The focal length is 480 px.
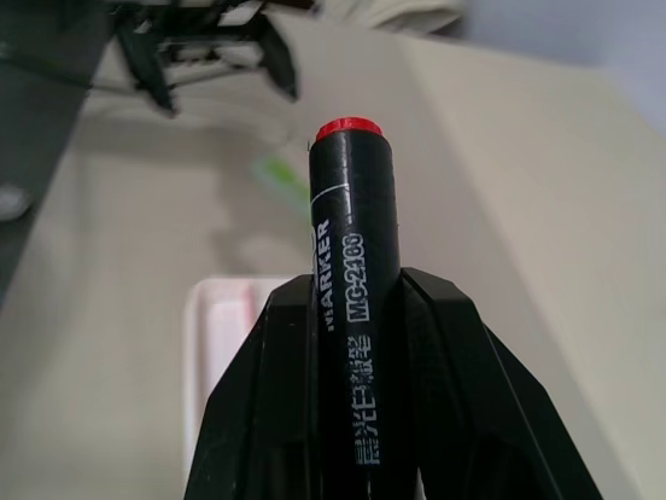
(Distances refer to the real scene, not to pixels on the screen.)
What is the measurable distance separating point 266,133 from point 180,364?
245 millimetres

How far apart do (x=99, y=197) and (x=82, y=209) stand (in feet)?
0.06

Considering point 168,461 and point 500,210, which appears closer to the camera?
point 168,461

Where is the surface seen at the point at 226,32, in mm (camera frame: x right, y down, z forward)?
(-67, -137, 293)

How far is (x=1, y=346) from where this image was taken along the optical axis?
0.859ft

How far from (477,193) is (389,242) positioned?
0.41 m

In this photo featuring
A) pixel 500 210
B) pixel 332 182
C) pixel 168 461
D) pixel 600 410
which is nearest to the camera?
pixel 332 182

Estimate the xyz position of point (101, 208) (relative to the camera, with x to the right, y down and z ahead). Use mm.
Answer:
(-171, -31, 345)

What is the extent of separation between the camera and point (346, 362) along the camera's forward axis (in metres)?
0.08

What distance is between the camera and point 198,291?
307 millimetres

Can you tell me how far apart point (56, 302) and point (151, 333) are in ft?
0.20

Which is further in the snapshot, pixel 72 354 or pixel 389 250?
pixel 72 354

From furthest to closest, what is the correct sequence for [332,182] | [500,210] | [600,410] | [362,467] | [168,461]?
[500,210]
[600,410]
[168,461]
[332,182]
[362,467]

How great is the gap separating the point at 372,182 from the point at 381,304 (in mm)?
26

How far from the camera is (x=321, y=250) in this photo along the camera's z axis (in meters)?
0.10

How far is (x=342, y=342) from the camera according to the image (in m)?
0.08

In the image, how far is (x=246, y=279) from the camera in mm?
319

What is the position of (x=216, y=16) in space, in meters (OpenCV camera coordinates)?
(-0.070, -0.141, 0.282)

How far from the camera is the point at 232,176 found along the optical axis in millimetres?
401

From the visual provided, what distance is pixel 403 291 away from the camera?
9.1 centimetres

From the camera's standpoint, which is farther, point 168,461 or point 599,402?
point 599,402

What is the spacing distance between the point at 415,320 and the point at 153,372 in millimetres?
235

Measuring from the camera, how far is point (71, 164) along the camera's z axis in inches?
14.35
